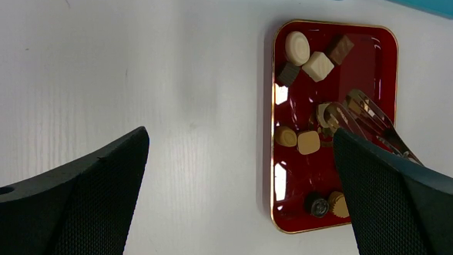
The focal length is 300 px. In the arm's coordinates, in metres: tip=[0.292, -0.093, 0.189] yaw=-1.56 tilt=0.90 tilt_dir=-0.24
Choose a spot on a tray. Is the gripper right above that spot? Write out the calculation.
Tray: pixel (370, 67)
Where the gripper would land: (191, 113)
Error right in the image ~ 0.223 m
Error up in the image ~ 0.055 m
Image right, in the arm's axes = (cos(yaw), sin(yaw)) = (cos(-1.56), sin(-1.56)) = (0.011, -1.000)
Image up, in the arm's axes = (-sin(yaw), cos(yaw)) = (1.000, 0.011)
Move = error right * image right + error up * image up = 0.223 * (0.011, -1.000) + 0.055 * (1.000, 0.011) = (0.057, -0.222) m
Goal = tip + move = (0.292, -0.093) + (0.057, -0.222) = (0.349, -0.315) m
Distance to move = sqrt(0.057**2 + (-0.222)**2) = 0.229 m
Lined up (within 0.02 m)? 0.229 >= 0.02, so no
